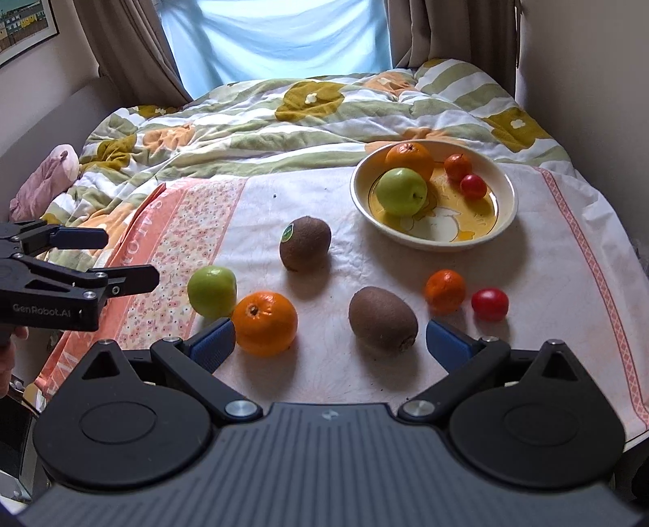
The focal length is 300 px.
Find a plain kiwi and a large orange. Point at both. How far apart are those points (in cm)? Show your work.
Plain kiwi: at (381, 321), depth ≈ 22.7 cm
Large orange: at (264, 319), depth ≈ 23.3 cm
Offset in the image plane ≈ 9.2 cm
Depth offset = 23.3 - 22.7 = 0.6 cm
Total distance = √(offset in the image plane² + depth offset²) = √(9.2² + 0.6²) = 9.2 cm
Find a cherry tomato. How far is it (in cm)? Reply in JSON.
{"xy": [490, 304], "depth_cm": 23.0}
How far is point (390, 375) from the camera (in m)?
0.227
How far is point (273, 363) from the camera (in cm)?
24.9
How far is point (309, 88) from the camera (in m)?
0.974
